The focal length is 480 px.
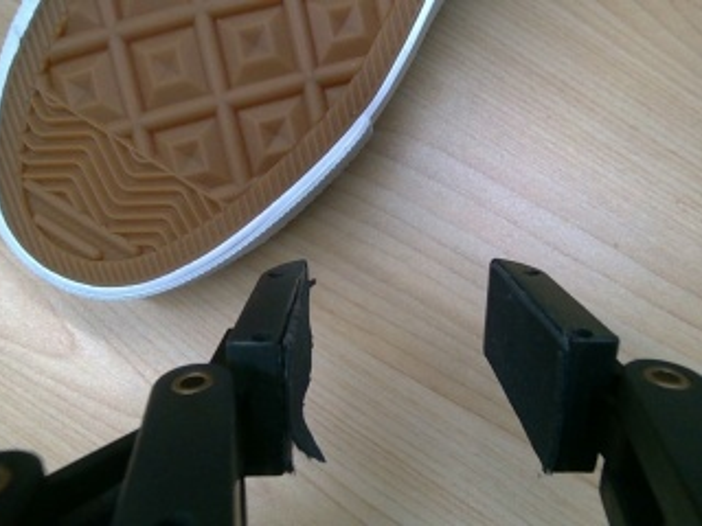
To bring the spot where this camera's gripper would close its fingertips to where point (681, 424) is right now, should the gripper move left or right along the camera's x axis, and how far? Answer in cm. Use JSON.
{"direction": "right", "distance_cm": 3.0}

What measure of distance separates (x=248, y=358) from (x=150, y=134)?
8.4cm

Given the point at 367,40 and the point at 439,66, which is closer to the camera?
the point at 367,40

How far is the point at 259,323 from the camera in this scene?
0.079 metres

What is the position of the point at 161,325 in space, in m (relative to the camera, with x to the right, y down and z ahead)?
(-0.065, 0.021, 0.163)

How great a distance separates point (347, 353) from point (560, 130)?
0.375 feet

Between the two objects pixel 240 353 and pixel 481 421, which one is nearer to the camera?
pixel 240 353

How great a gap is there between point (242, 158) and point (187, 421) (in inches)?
3.30

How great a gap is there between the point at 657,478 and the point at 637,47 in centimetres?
18.6

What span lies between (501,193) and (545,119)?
0.035 m

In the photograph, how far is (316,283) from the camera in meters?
0.166

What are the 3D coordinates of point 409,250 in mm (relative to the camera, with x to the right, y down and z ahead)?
(20, -4, 168)

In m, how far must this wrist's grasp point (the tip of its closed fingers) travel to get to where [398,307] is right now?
0.053

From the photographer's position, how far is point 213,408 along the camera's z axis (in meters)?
0.064

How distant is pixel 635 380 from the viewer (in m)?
0.067

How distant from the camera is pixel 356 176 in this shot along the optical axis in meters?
0.174

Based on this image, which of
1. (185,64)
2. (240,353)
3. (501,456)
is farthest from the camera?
(501,456)

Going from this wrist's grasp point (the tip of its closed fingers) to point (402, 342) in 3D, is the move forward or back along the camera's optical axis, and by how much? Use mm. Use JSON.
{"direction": "forward", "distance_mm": 49}

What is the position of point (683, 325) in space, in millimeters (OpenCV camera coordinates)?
(114, 22, 161)

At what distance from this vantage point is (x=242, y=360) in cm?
7.4

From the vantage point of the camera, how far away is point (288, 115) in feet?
0.420

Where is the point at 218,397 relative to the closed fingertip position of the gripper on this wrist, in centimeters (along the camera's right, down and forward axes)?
(-2.9, 1.2, -4.6)

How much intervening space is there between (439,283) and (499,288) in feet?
0.217

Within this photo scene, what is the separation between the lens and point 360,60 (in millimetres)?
128

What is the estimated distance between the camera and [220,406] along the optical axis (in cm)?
6.5

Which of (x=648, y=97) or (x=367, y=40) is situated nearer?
(x=367, y=40)

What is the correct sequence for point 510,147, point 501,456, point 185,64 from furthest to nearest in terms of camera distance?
1. point 510,147
2. point 501,456
3. point 185,64
